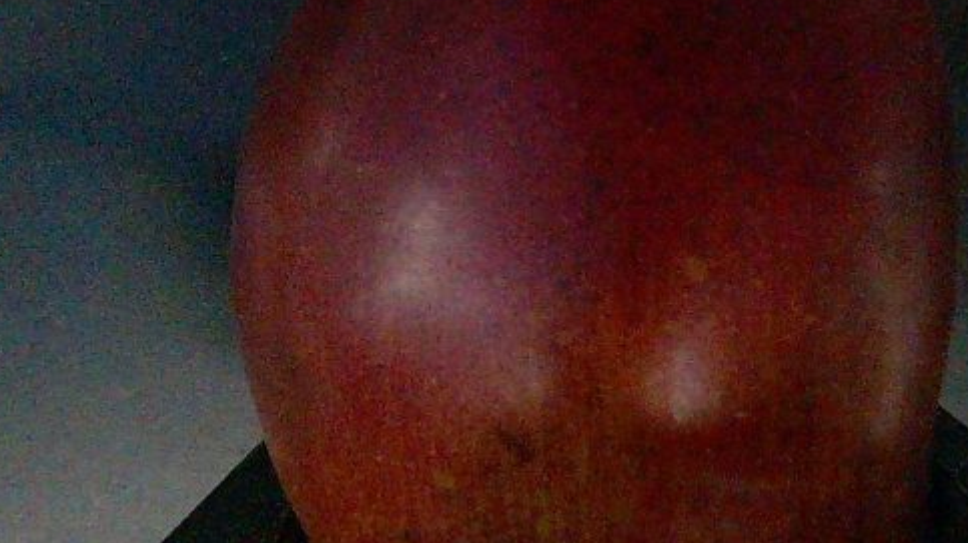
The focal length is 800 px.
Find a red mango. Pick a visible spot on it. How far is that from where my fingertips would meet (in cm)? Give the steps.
Where the fingertips would meet: pixel (612, 381), depth: about 10.0 cm
Red mango: pixel (590, 233), depth: about 6.0 cm
Forward = object depth - fingertip depth = 6.0 - 10.0 = -4.0 cm
Right of the fingertips: about -0.5 cm
Down from the fingertips: about -2.0 cm
Total distance = sqrt(forward^2 + right^2 + down^2) = sqrt((-4.0)^2 + (-0.5)^2 + (-2.0)^2) = 4.5 cm
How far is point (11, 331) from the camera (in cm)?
10.9
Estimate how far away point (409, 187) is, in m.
0.062
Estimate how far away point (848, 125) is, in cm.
6.3
